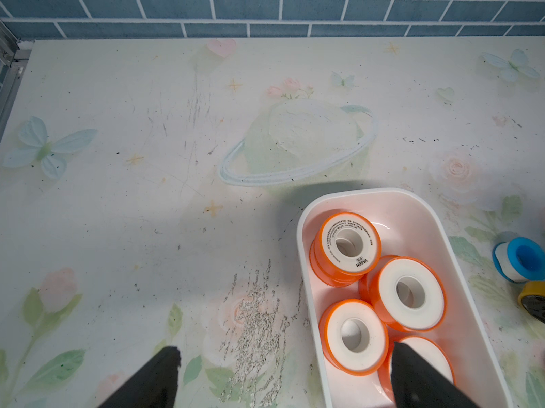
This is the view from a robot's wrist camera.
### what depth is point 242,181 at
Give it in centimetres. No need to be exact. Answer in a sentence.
Looking through the camera, point 242,181 is about 34 cm away.

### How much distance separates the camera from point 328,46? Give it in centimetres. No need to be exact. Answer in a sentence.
The camera is separated from point 328,46 by 47 cm.

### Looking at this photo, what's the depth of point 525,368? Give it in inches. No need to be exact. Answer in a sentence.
The distance from the camera to point 525,368 is 10 in.

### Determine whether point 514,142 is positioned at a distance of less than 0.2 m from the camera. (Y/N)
N

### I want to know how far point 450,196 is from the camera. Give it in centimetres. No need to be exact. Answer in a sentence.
From the viewpoint of this photo, point 450,196 is 34 cm away.

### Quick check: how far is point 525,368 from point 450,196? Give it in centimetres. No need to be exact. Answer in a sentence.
Measured point to point, point 525,368 and point 450,196 are 22 cm apart.

